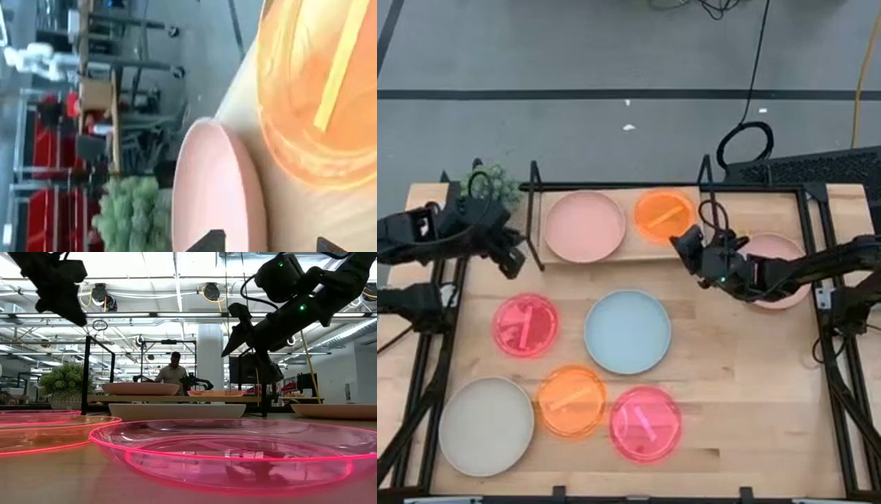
In the eye-in-hand camera, the up/down gap between the gripper's aim and the orange plate seen at (364, 75) is 4.0cm up.
Measured along the approach axis, the fingertips are short of the orange plate seen at (364, 75) by 9.5cm.
Horizontally, the orange plate seen at (364, 75) is offset from the gripper to the right.
